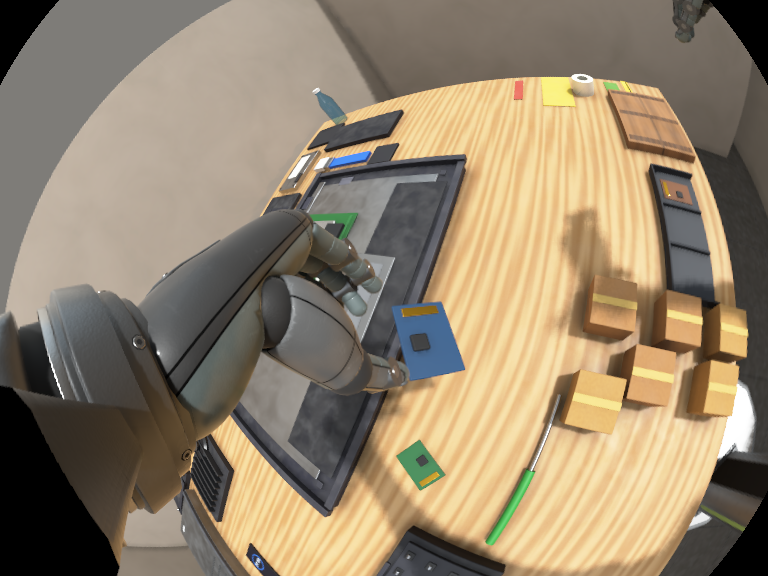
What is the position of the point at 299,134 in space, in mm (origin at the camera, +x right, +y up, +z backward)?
(-460, 836, -1206)

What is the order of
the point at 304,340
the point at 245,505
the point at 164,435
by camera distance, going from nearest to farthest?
the point at 164,435 < the point at 304,340 < the point at 245,505

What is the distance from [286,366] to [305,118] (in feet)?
5.023

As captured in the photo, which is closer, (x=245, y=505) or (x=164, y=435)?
(x=164, y=435)

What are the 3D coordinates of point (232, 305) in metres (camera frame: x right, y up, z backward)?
(-0.043, -0.005, -0.065)

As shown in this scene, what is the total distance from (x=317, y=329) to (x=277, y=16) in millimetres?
1805

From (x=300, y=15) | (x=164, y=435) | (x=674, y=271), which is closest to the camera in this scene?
(x=164, y=435)

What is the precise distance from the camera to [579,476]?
233 millimetres

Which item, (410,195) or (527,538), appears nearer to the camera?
(527,538)

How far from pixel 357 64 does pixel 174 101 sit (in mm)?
1268

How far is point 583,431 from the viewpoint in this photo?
26.2cm

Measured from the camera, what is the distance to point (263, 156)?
1.083 m

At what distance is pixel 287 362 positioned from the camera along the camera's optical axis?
0.091m

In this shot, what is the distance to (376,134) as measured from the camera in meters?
0.820

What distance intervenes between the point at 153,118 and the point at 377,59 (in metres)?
1.538

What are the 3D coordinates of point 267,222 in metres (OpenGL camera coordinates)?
(-0.050, 0.028, -0.103)

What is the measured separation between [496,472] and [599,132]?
0.766m

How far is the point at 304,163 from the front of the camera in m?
1.016

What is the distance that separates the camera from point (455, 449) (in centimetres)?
35.0

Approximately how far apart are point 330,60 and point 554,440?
198.7cm

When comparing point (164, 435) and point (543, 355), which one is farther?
point (543, 355)

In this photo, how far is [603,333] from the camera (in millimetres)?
288

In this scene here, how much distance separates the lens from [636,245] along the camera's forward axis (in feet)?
1.005
